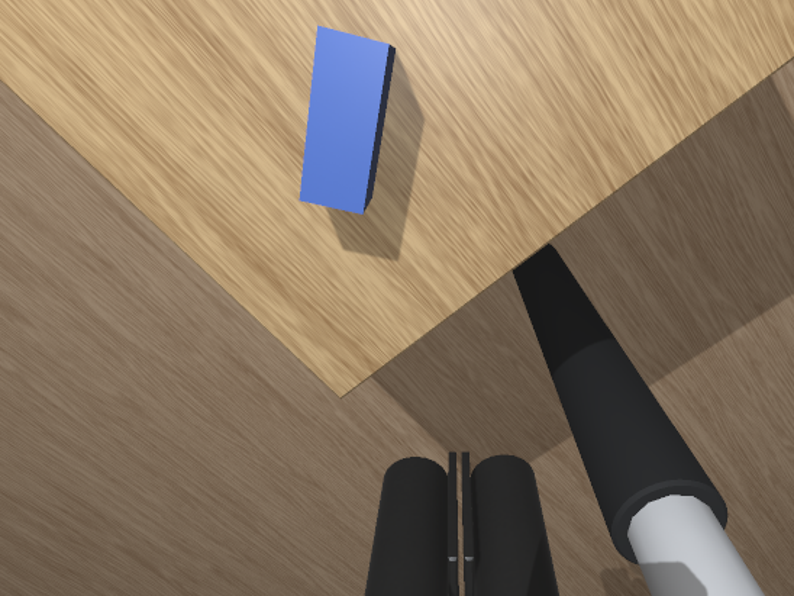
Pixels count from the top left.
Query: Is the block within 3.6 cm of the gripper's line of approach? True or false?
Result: False.
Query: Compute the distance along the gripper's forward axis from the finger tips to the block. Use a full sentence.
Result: The forward distance from the fingertips along the gripper's pointing direction to the block is 20.0 cm.
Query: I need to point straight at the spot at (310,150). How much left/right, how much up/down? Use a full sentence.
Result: For a straight-on approach to the spot at (310,150), shift the end effector 7.0 cm to the left and 3.7 cm up.
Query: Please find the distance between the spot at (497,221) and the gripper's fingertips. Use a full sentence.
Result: The gap from the gripper tips to the spot at (497,221) is around 24.5 cm.
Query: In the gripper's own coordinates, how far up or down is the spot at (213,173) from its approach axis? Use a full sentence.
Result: Relative to where the jaws point in the wrist view, the spot at (213,173) is 1.9 cm up.
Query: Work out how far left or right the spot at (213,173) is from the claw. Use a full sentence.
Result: The side offset from the fingertips to the spot at (213,173) works out to 13.7 cm to the left.
